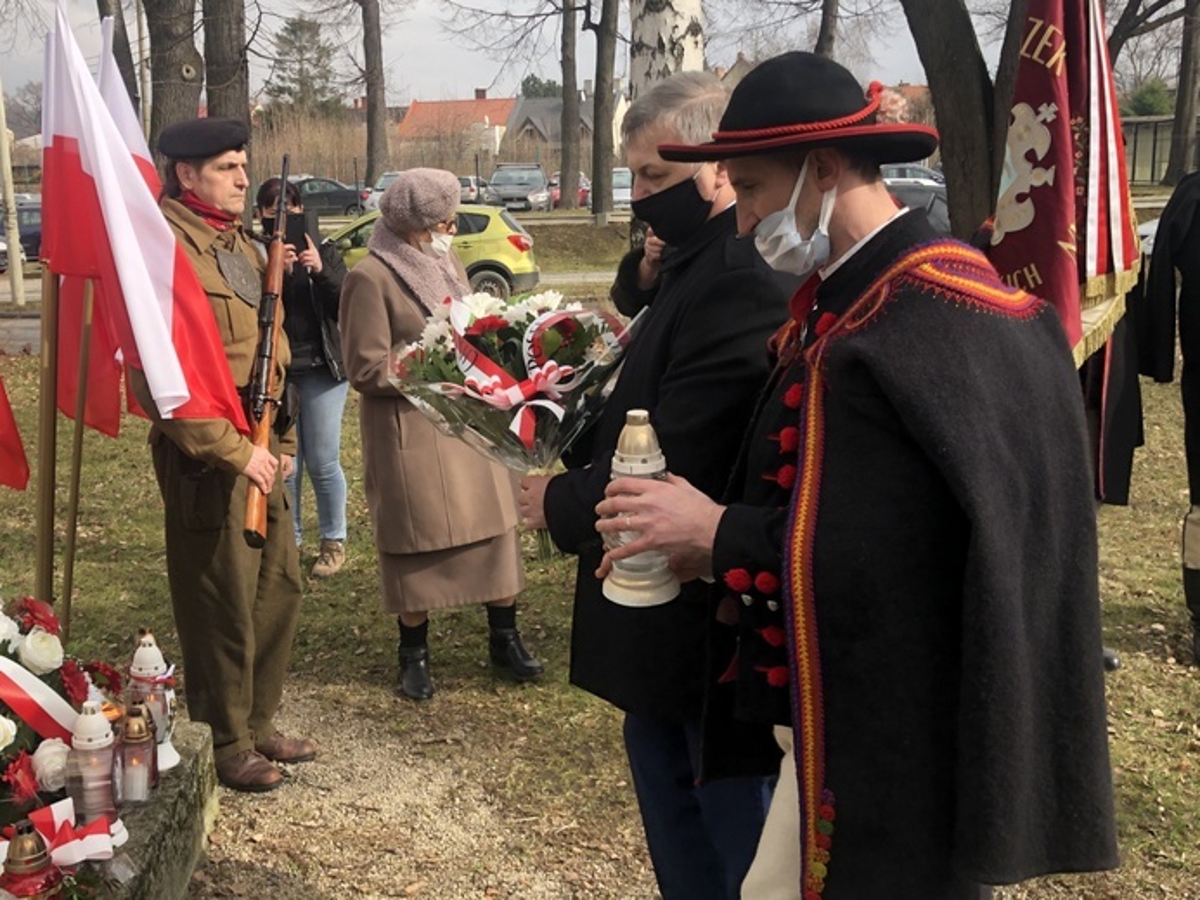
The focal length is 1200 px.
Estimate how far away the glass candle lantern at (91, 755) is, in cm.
295.1
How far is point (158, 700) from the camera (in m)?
3.379
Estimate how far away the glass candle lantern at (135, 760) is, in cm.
317.4
